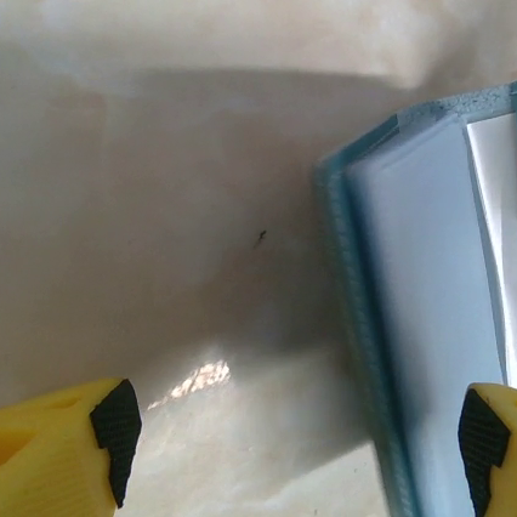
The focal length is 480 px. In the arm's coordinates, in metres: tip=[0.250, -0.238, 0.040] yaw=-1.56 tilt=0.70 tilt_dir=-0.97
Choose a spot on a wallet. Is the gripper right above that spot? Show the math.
Wallet: at (509, 222)
Going straight down, the gripper lands at: (234, 362)
Gap right in the picture ~ 0.071 m
Gap up in the picture ~ 0.033 m
Picture right, in the arm's axes = (cos(yaw), sin(yaw)) = (cos(-1.56), sin(-1.56)) = (0.011, -1.000)
Picture up, in the arm's axes = (-sin(yaw), cos(yaw)) = (1.000, 0.011)
Move = gap right * picture right + gap up * picture up = 0.071 * (0.011, -1.000) + 0.033 * (1.000, 0.011) = (0.034, -0.071) m
New position = tip + move = (0.250, -0.238) + (0.034, -0.071) = (0.284, -0.309) m
Distance to move = sqrt(0.034**2 + (-0.071)**2) = 0.079 m
Lined up (within 0.02 m)? 0.079 >= 0.02, so no
